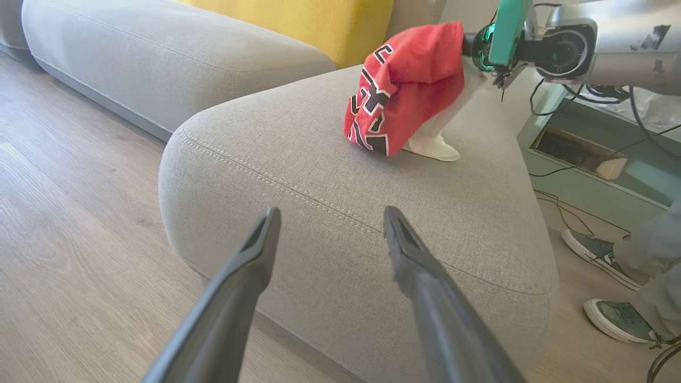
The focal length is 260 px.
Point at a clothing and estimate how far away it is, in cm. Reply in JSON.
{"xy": [412, 71], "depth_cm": 26.4}
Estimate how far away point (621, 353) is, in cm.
61.2
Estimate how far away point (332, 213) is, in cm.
28.3
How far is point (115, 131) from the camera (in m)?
0.863
